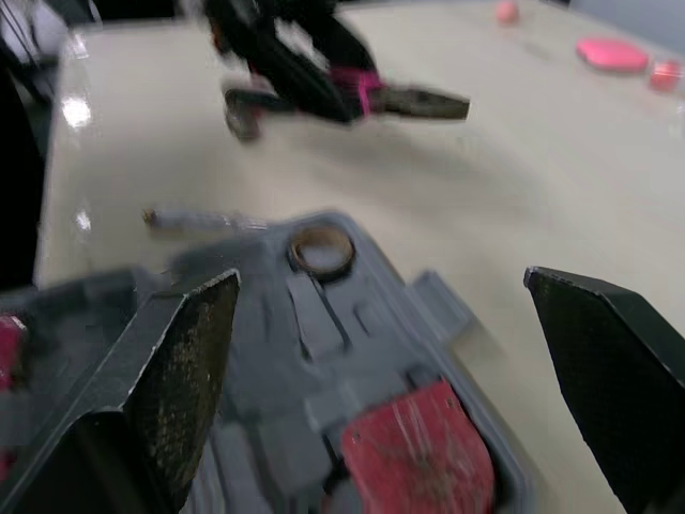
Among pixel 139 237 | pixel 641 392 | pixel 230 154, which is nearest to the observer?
pixel 641 392

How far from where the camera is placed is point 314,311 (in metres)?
0.240

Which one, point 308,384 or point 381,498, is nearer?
point 381,498

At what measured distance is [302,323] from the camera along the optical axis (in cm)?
23.4

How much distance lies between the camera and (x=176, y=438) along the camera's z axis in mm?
66

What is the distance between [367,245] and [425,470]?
143 millimetres

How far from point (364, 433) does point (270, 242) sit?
0.452 feet

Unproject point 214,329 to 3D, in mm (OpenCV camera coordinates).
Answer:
(-26, 14, 84)

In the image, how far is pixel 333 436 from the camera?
0.193m

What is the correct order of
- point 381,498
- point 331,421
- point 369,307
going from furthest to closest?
1. point 369,307
2. point 331,421
3. point 381,498

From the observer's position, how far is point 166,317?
67 mm

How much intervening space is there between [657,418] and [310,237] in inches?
9.00

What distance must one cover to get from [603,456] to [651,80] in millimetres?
616

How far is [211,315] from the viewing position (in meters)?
0.082

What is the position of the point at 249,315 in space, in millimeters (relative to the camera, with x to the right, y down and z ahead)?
(-52, 32, 237)

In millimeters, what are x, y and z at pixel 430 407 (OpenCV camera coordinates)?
(40, 69, 193)

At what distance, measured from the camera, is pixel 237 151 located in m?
0.364

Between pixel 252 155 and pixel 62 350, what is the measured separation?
20.8 centimetres

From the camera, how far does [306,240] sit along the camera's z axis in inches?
10.82

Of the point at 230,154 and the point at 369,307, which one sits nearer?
the point at 369,307

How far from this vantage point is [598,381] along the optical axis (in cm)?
7.4

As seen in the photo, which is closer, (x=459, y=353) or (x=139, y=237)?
(x=459, y=353)

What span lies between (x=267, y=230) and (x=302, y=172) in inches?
3.17
